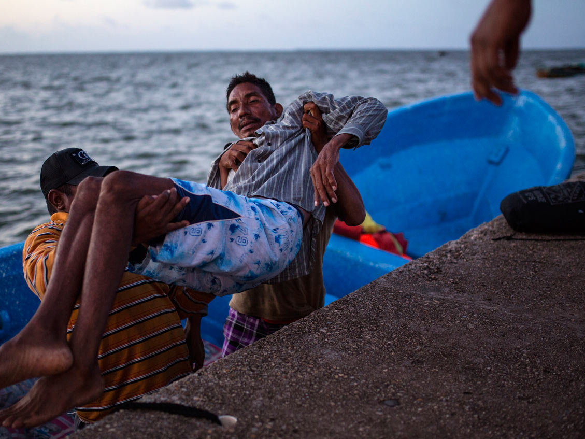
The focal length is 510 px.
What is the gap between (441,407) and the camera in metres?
1.55

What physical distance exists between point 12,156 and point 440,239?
28.0 feet

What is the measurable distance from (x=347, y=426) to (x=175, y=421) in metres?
0.49

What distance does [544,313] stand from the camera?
7.07ft

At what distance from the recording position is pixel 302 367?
172 cm

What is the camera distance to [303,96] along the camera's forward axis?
276cm

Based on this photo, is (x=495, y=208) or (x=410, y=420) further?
(x=495, y=208)

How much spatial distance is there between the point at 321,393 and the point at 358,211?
41.7 inches

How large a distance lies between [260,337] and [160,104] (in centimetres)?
1843

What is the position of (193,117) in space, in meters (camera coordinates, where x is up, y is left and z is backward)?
(3.16, 3.09, -15.83)

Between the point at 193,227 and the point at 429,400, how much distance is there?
95 cm

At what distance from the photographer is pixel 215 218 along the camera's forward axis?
1.85 meters

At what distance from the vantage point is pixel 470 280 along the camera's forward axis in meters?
2.48

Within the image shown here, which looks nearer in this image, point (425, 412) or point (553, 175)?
point (425, 412)

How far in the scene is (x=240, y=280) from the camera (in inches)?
77.9

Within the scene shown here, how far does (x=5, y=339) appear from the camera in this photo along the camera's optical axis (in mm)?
3065

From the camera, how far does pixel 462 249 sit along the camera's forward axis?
114 inches

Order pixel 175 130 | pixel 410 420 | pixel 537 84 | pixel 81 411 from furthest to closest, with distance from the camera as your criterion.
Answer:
pixel 537 84 > pixel 175 130 > pixel 81 411 > pixel 410 420

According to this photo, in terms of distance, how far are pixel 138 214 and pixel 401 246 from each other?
119 inches

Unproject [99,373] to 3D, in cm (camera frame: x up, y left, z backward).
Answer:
(-47, 58, -151)

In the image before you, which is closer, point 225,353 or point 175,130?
point 225,353

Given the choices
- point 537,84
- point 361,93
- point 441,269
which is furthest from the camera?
point 537,84

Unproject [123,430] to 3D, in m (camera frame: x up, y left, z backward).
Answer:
(-0.59, 0.47, -1.40)
